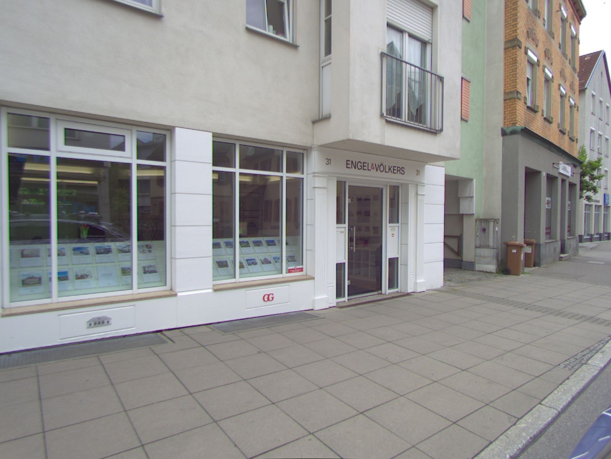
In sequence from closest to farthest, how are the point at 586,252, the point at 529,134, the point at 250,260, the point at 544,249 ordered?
the point at 250,260 < the point at 529,134 < the point at 544,249 < the point at 586,252

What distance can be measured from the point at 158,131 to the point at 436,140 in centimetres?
474

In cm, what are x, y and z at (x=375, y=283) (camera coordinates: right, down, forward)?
(163, 120, 883)

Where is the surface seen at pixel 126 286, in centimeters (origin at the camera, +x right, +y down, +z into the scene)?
(-226, 69, 484)

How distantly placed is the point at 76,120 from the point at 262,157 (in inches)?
166

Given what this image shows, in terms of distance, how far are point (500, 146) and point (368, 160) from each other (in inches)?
259

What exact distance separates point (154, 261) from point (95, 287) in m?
0.79

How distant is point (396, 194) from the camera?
26.3 ft

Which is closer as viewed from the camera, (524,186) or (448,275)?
(448,275)

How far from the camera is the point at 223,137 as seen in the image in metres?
5.49

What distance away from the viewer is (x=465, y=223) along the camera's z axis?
1169 cm

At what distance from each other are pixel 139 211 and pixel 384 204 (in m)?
6.12

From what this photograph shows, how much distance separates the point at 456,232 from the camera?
12149 mm

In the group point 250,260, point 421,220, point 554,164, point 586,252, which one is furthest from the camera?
point 586,252

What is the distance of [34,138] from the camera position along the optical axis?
20.7ft

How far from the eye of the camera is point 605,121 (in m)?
31.1

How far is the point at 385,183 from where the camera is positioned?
25.1ft

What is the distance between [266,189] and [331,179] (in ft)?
21.8

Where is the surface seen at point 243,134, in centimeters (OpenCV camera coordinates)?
(-90, -132, 549)

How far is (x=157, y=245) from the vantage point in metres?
5.48

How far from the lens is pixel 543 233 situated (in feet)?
42.2

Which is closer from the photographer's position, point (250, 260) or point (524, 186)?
point (250, 260)

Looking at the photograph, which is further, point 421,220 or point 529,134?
point 529,134
